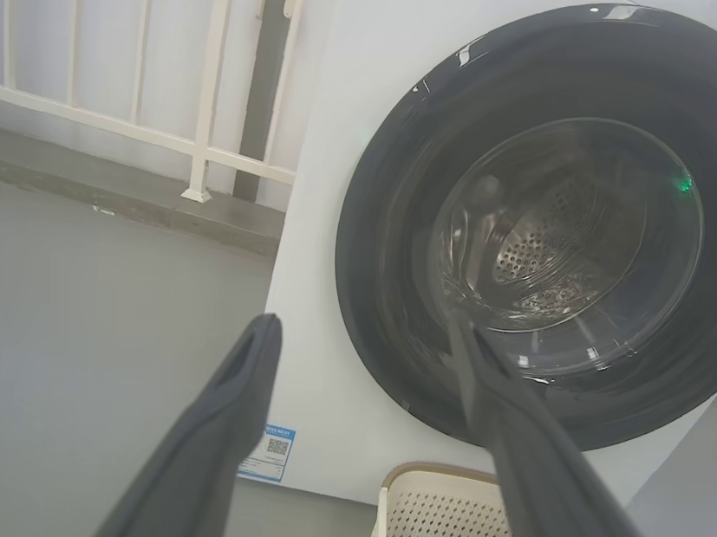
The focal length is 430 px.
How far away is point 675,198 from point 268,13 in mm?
962

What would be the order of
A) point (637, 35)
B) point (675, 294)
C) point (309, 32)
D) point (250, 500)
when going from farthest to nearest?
point (309, 32) → point (250, 500) → point (675, 294) → point (637, 35)

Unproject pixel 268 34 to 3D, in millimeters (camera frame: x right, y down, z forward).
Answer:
(-222, -573, 1026)

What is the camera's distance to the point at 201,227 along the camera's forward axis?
1.132 metres

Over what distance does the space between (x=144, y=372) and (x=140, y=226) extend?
0.525 meters

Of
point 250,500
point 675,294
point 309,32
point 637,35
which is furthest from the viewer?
point 309,32

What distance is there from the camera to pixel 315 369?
1.669 ft

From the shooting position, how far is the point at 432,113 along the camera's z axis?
36.0 centimetres

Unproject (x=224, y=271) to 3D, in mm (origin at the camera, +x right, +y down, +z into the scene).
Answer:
(-321, 8, 1046)

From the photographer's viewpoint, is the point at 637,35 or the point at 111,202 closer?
the point at 637,35

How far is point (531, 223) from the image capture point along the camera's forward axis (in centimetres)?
47.0

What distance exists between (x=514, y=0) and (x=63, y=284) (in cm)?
91.8

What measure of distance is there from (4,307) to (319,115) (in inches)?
28.60

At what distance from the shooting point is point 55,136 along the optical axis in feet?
3.982

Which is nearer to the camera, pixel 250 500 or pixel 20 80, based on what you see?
pixel 250 500

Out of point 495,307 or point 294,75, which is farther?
point 294,75

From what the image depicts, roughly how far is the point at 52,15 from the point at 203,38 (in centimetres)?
36.8

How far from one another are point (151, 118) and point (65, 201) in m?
0.310

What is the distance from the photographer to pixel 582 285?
503mm

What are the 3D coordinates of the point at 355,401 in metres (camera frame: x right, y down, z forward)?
(-0.004, 0.161, 0.529)

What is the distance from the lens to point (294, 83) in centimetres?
108.3

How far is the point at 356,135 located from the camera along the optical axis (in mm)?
396

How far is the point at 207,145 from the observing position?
44.70 inches
